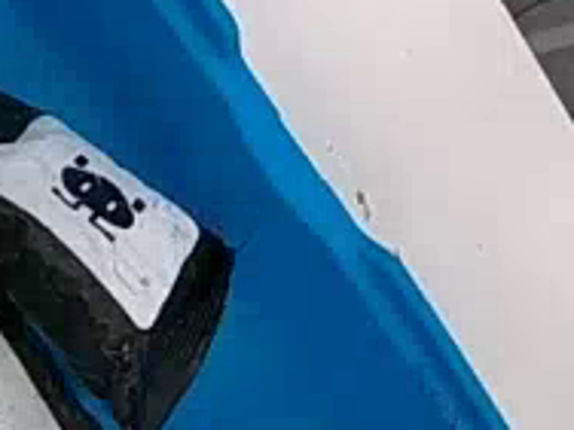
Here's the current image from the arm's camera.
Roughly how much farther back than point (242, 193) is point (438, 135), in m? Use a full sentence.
With point (242, 193) set to zero depth, point (438, 135) sits at 0.116 metres.

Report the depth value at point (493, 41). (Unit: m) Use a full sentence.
Point (493, 41) appears at a camera distance of 0.363 metres.

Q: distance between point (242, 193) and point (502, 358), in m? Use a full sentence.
The segment joining point (242, 193) and point (502, 358) has a length of 0.197 metres.

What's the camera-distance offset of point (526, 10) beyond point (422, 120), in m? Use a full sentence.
The difference in camera distance, point (526, 10) minus point (422, 120), is 1.158 metres.

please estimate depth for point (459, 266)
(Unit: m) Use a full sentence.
The camera is separated from point (459, 266) by 0.346 metres.

